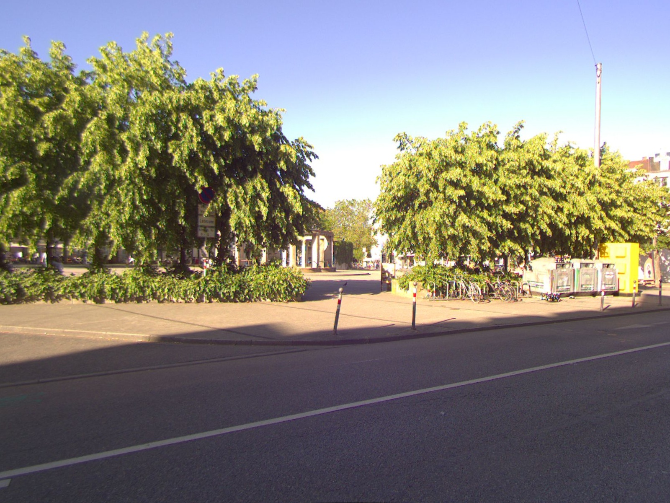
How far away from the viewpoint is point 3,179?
12503 millimetres

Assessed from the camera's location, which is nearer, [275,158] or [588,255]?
[275,158]

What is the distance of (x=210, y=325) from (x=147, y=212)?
5.79 metres

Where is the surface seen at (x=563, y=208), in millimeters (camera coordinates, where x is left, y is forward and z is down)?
(-9772, 17160, -1775)

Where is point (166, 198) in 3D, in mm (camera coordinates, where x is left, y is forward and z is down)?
(5013, 12667, -1518)

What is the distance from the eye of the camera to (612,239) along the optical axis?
1976 centimetres

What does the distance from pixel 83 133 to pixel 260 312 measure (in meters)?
6.81

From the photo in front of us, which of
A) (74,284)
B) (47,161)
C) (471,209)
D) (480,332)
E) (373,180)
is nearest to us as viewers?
(480,332)

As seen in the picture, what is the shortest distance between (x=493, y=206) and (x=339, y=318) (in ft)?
29.0

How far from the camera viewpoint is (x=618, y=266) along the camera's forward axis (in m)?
18.8

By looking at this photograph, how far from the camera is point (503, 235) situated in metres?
16.8

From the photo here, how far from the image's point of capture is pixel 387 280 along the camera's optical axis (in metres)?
18.9

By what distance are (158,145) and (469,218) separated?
10.7 metres

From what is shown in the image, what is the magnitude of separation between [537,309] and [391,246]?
6.89 m

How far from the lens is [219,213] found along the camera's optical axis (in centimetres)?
1476

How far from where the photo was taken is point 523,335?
8399 mm

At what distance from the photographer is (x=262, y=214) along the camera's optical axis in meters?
12.9

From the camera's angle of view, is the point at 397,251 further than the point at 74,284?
Yes

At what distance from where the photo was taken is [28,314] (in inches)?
406

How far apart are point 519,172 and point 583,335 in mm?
9715

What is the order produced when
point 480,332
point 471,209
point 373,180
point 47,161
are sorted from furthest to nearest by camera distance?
point 373,180, point 471,209, point 47,161, point 480,332

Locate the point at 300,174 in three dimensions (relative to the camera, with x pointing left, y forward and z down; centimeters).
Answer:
(126, 1568, -279)

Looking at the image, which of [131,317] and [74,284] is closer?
[131,317]
